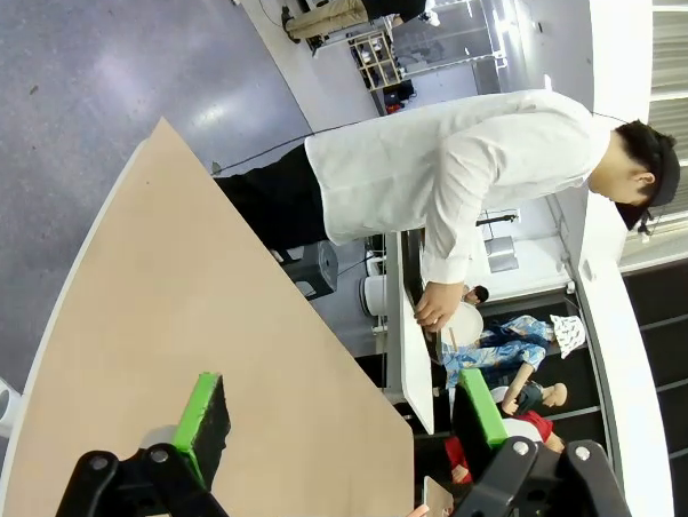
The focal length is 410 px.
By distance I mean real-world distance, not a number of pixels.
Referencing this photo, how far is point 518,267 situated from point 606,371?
1.913 meters

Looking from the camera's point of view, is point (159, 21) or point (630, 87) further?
point (630, 87)

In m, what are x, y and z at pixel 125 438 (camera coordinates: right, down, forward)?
(-0.169, 0.139, 0.269)

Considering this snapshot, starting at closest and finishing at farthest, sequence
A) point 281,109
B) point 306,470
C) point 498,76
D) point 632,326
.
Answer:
1. point 306,470
2. point 281,109
3. point 632,326
4. point 498,76

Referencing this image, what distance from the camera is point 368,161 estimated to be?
0.852m

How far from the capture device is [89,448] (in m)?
0.235

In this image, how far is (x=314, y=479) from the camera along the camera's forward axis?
1.808 ft

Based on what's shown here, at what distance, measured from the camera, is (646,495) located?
3144 mm

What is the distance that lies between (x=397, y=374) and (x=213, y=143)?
1395 millimetres

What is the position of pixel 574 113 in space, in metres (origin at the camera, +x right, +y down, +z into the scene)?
(0.477, -0.300, 0.734)

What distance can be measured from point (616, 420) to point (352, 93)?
16.831 feet

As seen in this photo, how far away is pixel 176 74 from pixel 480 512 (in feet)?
6.702

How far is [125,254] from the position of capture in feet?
1.033

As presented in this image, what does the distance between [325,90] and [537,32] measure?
97.69 inches

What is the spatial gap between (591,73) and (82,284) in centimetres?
400.1

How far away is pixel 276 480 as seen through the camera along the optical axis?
1.488ft

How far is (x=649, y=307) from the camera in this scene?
4131mm

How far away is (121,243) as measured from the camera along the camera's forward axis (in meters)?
0.314

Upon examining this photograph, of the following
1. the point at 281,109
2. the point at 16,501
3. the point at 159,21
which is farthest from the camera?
the point at 281,109

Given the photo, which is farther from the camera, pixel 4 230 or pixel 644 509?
pixel 644 509

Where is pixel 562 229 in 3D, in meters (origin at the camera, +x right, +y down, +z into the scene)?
(3.037, -0.414, 5.214)

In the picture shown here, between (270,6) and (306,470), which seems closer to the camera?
(306,470)

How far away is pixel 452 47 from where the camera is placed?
17.537ft
